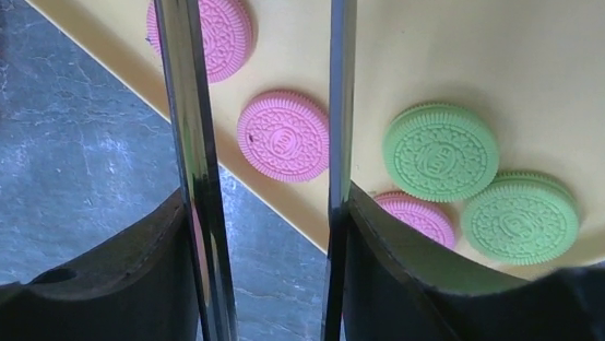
The forward offset of the pink macaron seen at [282, 120] from the gripper's fingertips along the tool axis is 5 centimeters.
